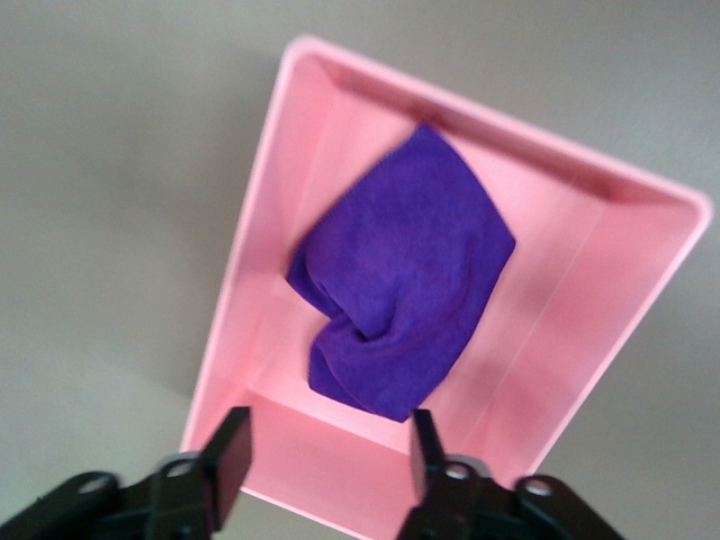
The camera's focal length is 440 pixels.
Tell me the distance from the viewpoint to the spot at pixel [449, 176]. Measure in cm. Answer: 32.6
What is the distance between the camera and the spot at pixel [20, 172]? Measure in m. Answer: 0.383
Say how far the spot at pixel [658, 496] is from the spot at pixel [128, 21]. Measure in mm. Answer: 609
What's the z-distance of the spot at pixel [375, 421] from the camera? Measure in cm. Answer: 42.1
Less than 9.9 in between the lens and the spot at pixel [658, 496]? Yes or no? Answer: no
